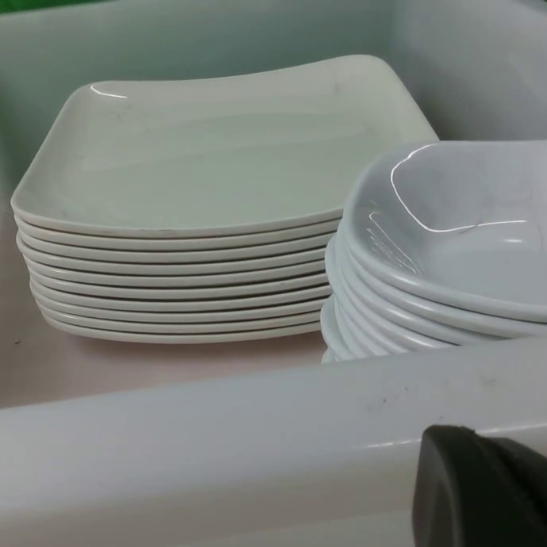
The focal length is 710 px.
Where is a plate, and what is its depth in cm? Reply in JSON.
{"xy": [223, 155], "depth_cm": 46.7}
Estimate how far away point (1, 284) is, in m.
0.47
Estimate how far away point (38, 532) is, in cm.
13.0
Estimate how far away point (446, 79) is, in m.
0.50
